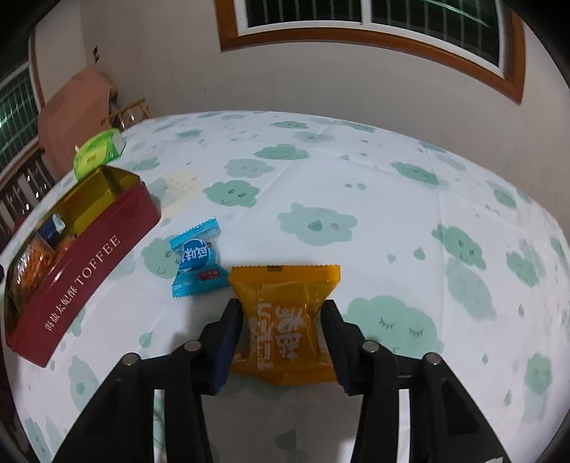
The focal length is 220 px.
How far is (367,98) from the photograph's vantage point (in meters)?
0.770

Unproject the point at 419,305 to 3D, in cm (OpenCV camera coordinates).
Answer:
(9.7, 4.1, 12.7)

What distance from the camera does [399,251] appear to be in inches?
6.20

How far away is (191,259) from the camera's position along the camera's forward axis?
0.453 ft

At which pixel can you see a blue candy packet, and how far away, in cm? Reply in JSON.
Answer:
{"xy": [198, 259], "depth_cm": 13.8}

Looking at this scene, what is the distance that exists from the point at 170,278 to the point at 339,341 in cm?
13.4

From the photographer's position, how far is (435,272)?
141 millimetres

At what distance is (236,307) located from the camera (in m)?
0.106

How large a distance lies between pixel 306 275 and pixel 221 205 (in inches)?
5.17

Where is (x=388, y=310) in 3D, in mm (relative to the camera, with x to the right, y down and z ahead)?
(72, 42, 128)

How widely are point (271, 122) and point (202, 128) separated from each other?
0.147 metres

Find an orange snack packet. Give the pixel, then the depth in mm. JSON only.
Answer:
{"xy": [285, 320], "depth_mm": 100}

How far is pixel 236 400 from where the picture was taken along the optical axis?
0.327 ft

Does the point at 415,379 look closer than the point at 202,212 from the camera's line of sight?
Yes

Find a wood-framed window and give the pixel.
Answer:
(374, 32)

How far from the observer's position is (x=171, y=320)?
13.3 cm

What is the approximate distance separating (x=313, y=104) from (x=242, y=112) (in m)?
0.667

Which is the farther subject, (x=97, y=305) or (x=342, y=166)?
(x=342, y=166)

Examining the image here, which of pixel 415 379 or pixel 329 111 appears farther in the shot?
pixel 329 111

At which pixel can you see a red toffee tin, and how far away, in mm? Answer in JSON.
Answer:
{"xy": [106, 245], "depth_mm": 152}

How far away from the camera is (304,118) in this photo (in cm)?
36.8
